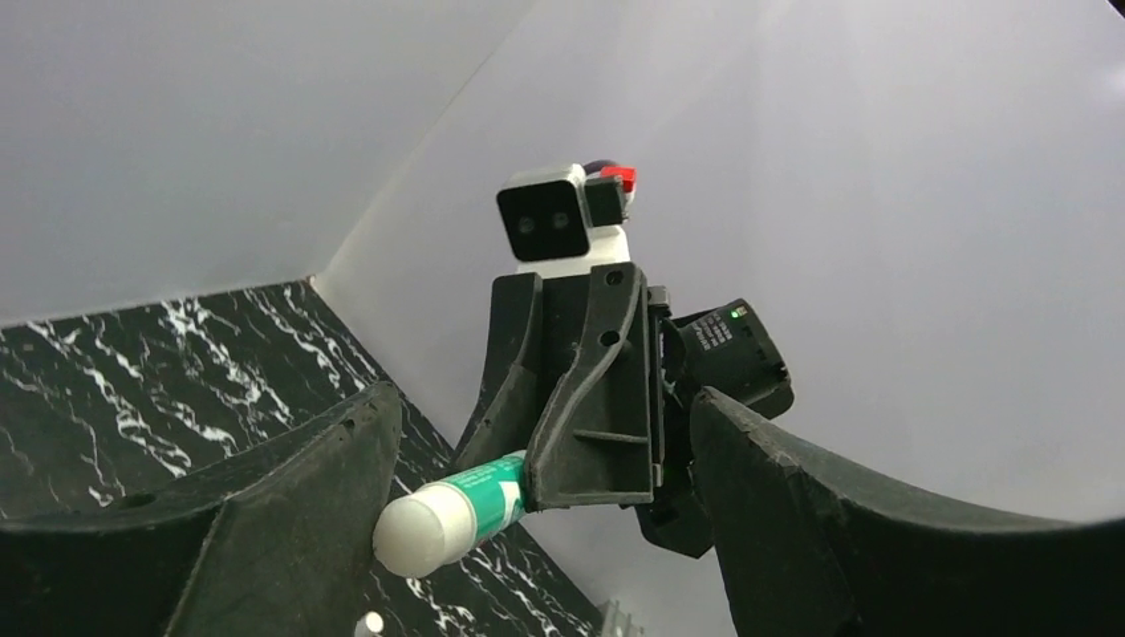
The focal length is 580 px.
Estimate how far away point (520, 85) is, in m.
0.807
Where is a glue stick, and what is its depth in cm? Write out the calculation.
Location: (447, 518)
Edge pixels: (439, 482), (470, 548)
Apparent size = √((470 - 439)² + (548 - 482)²) = 73 px
Real size ≈ 1.7 cm
Depth = focal length × real size / apparent size = 580 × 1.7 / 73 = 13.5 cm
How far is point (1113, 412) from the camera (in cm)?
68.3
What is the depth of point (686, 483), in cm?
33.2
